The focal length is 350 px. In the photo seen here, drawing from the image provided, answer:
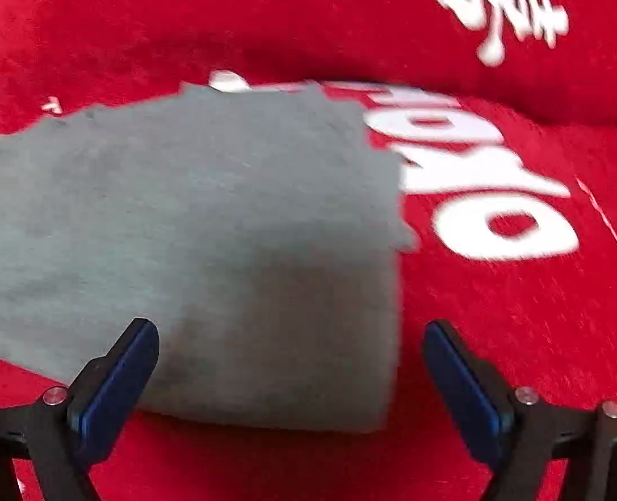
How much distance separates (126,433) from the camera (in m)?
0.123

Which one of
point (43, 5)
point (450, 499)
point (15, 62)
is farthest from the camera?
point (15, 62)

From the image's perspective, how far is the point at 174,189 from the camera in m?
0.219

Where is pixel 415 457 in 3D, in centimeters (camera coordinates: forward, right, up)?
(12.2, 4.6, -8.7)

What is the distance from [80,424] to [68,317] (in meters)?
0.124

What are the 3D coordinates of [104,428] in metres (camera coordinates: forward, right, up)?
(0.067, -0.049, -0.045)

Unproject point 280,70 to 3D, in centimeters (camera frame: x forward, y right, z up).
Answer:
(33.3, -2.8, 19.0)

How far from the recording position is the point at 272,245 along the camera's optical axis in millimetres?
184

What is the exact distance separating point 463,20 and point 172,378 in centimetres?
38.3

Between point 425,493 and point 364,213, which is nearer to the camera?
point 425,493

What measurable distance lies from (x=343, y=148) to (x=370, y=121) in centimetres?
7.6

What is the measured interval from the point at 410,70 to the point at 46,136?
1.325ft

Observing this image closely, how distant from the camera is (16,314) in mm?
154

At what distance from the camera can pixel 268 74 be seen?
0.341 m

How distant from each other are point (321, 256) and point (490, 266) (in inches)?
3.95

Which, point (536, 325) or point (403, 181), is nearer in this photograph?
point (536, 325)

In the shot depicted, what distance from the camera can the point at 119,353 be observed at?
8.6 cm

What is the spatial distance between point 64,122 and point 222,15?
0.217 meters

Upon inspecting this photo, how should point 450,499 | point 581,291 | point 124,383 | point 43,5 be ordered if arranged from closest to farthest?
1. point 124,383
2. point 450,499
3. point 581,291
4. point 43,5

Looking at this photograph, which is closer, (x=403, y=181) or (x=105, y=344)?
(x=105, y=344)

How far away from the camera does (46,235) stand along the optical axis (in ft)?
0.635

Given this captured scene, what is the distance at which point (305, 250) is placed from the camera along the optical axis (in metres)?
0.180

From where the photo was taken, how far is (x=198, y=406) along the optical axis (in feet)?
0.436
